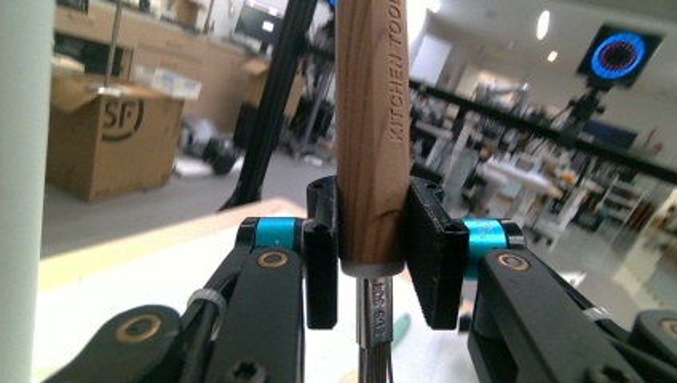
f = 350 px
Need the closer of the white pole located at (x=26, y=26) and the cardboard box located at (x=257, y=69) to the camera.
white pole
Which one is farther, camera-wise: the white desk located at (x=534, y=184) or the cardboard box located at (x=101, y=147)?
white desk
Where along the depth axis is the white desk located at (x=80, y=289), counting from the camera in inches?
14.7
